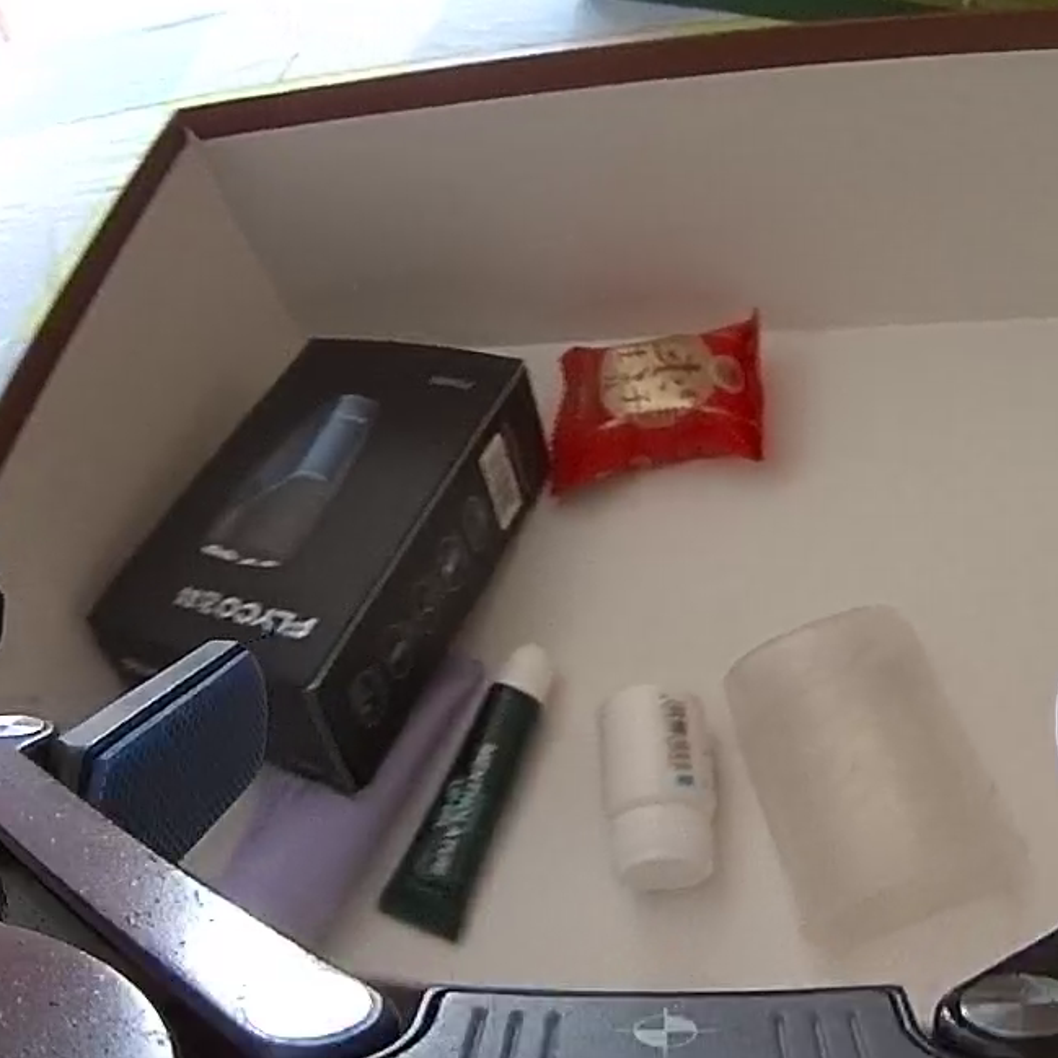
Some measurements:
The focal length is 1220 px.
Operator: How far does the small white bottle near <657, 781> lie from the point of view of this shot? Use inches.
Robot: 11.1 in
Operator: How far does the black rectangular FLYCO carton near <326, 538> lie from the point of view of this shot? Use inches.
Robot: 12.2 in
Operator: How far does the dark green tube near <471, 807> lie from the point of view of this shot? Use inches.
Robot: 11.8 in
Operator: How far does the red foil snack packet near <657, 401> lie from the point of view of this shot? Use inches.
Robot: 14.2 in
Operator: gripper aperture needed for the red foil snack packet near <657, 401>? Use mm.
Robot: 39 mm
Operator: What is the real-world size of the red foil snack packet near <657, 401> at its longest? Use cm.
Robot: 6.4 cm
